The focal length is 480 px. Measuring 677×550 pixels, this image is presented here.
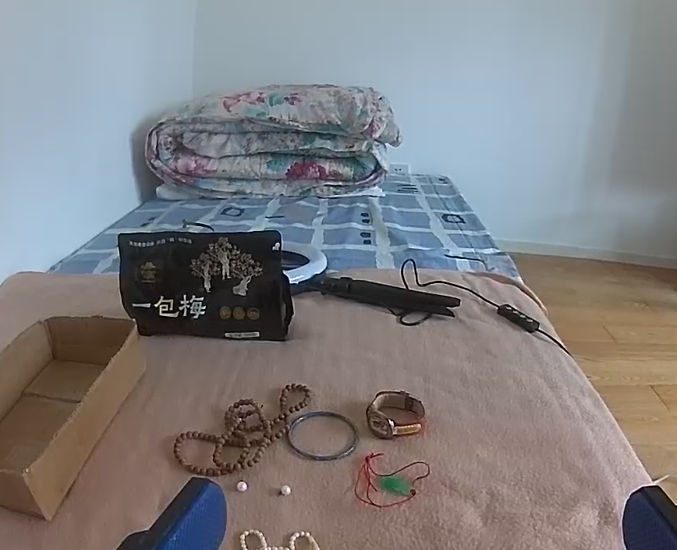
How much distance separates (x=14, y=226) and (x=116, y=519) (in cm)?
73.5

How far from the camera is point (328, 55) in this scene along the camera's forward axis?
170.5cm

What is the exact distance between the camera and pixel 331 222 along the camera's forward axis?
1174mm

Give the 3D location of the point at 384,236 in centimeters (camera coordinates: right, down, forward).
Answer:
(10.3, -8.6, 107.9)

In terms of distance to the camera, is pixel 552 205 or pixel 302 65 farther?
pixel 552 205

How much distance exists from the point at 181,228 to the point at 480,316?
0.772m

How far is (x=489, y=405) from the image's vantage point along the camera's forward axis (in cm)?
49.6

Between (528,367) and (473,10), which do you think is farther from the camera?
(473,10)

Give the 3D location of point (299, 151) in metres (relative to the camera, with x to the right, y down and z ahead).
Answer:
(-0.121, -0.359, 1.372)

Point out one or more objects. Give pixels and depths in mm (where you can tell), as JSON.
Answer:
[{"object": "brown bead necklace", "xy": [241, 433]}, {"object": "folded quilt", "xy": [272, 139], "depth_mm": 1356}, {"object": "black snack bag", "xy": [205, 285], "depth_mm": 616}, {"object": "empty cardboard box", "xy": [33, 409], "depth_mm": 472}, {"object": "dark bangle", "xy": [321, 437]}, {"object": "watch", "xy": [395, 413], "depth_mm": 484}]

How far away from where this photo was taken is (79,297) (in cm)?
75.1

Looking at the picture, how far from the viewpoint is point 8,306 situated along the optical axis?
71.9 cm

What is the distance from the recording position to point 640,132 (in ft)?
5.568

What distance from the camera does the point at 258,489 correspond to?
0.389 meters

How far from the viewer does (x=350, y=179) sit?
4.578 feet

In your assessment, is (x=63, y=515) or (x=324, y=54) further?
(x=324, y=54)

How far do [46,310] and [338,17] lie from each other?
4.781 ft

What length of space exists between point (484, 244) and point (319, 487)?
2.602ft
